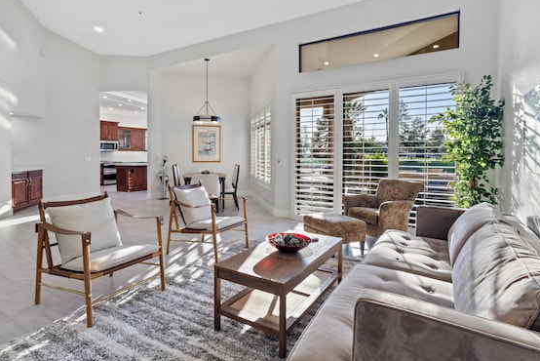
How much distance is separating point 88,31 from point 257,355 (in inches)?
301

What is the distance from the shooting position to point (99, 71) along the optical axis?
8.22 meters

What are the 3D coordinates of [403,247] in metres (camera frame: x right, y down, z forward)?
(1.09, 0.55, 2.58)

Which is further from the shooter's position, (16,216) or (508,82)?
(16,216)

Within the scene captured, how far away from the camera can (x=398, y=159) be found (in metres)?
4.71

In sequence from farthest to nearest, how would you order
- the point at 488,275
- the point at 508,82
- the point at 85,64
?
the point at 85,64
the point at 508,82
the point at 488,275

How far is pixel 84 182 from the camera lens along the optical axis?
806cm

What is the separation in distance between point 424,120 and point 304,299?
3340 mm

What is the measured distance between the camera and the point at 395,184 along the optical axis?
4.16 m

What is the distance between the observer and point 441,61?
14.7 ft

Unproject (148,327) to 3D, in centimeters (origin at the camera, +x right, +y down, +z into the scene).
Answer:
(-83, 101, 212)

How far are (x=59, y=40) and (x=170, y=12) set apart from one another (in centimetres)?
346

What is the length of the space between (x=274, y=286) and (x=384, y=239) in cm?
135

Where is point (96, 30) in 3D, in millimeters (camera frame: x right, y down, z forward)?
(-3739, -3230, 6684)

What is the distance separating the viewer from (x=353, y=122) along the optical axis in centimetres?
509

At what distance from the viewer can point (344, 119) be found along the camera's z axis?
203 inches

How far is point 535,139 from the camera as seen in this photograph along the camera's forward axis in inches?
101

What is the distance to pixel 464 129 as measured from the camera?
3.80 meters

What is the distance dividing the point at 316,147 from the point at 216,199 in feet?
8.29

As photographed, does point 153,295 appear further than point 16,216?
No

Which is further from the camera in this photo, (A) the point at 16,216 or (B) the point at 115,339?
(A) the point at 16,216

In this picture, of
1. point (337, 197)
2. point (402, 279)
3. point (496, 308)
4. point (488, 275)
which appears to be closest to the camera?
point (496, 308)

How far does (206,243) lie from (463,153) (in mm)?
3386
